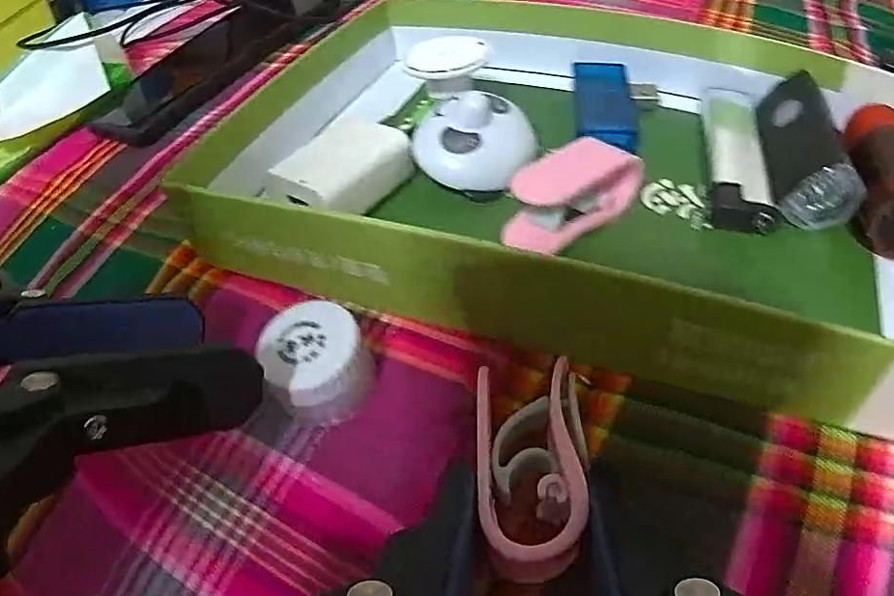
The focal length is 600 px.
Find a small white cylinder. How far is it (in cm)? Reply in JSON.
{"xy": [314, 360], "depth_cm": 13.2}
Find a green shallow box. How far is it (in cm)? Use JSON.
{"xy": [626, 312], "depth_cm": 12.7}
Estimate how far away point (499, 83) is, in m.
0.24
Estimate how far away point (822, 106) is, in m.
0.18
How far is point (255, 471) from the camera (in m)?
0.13
